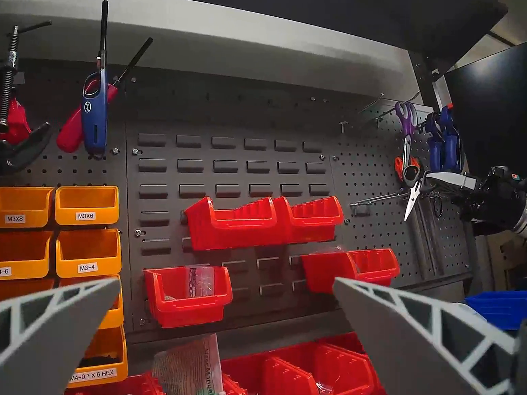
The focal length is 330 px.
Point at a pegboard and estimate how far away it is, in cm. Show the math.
Position in the image: (191, 135)
Endpoints: (141, 68), (186, 335)
Span in pixels = √((186 - 141)² + (335 - 68)²) = 271 px
Real span ≈ 52.1 cm
Depth = focal length × real span / span in pixels = 330 × 52.1 / 271 = 63.4 cm
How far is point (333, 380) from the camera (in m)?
0.529
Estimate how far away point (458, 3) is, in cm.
73.0
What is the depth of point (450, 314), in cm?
7.2
